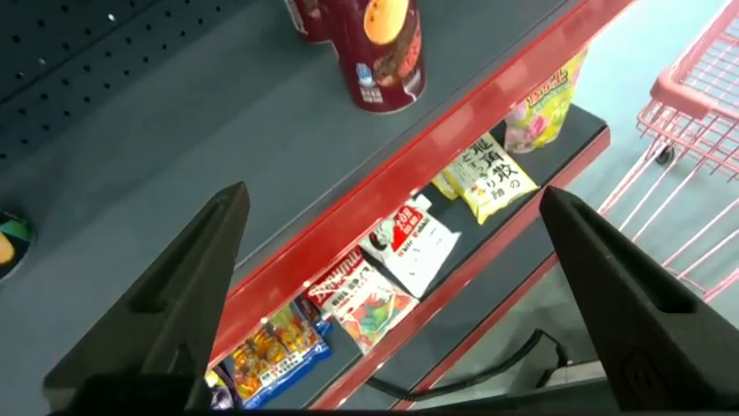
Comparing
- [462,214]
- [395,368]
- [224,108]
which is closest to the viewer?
[224,108]

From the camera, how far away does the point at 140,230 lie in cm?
31.8

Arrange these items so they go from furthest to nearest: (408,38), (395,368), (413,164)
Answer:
(395,368) > (413,164) > (408,38)

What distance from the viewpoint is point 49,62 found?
365 millimetres

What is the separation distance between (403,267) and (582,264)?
22.13 inches

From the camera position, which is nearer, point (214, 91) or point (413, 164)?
point (413, 164)

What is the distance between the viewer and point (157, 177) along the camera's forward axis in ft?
1.128

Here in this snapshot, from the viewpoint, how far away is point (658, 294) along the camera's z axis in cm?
8.3

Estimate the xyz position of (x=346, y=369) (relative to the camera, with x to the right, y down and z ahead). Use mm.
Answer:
(-40, 257, 627)

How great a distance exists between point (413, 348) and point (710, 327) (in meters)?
0.991

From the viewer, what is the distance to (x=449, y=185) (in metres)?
0.721

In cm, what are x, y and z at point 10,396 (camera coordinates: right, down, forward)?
(-26.3, 13.3, 27.3)

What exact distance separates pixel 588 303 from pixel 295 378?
605mm

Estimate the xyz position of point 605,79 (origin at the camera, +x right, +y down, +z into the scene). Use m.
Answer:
(0.821, -0.475, 1.313)

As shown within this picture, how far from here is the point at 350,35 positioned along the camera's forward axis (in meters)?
0.237

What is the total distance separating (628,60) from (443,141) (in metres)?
1.409

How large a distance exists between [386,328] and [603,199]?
0.889 m

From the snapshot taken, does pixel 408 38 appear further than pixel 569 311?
No

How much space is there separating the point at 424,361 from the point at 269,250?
0.827 m

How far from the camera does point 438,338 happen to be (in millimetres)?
1008

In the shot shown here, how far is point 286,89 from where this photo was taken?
35.5cm

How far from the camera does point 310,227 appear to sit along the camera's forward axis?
0.930 ft

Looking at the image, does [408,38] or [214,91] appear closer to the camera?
[408,38]
